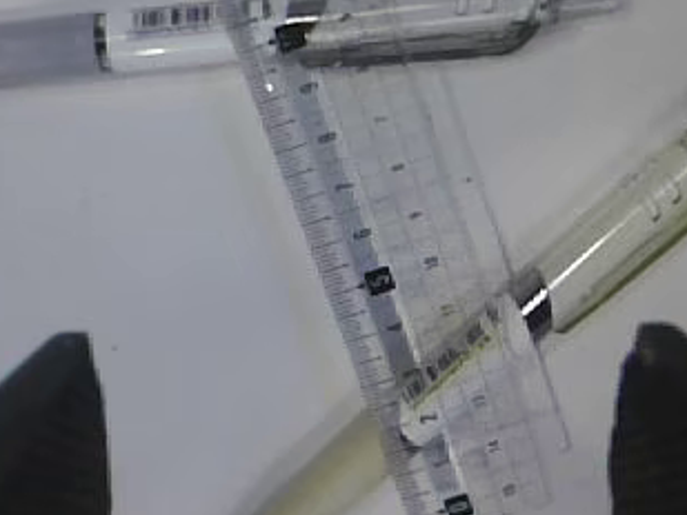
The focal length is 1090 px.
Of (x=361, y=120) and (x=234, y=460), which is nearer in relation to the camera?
(x=361, y=120)

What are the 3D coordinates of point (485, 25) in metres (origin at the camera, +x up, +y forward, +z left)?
(0.042, 0.196, -0.026)

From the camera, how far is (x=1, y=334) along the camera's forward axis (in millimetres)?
225

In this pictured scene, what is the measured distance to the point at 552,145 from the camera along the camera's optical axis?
0.212 metres

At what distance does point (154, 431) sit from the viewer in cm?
23.2

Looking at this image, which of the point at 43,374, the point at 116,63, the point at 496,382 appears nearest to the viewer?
the point at 43,374

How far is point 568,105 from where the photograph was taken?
8.25 inches

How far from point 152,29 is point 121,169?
0.099 feet

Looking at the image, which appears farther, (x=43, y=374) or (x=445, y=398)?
(x=445, y=398)

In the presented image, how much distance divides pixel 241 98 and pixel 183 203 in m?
0.024

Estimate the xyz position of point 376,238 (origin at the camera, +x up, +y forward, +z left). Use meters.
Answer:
(0.004, 0.217, -0.007)

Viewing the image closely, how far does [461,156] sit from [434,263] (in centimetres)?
2.2

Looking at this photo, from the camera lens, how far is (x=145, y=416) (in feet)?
0.757

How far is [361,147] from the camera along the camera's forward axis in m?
0.211

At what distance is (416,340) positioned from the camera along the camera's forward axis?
8.75 inches

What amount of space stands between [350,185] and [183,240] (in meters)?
0.035

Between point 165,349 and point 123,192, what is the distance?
0.111 feet

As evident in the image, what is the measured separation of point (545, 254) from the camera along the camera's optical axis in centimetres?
21.8

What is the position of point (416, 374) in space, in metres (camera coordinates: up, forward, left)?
(-0.023, 0.222, -0.015)

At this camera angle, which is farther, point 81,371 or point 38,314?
point 38,314

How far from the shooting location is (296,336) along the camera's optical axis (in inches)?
8.86

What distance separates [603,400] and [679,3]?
0.082m

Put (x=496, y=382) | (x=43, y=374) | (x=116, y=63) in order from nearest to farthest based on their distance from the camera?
(x=43, y=374) < (x=116, y=63) < (x=496, y=382)
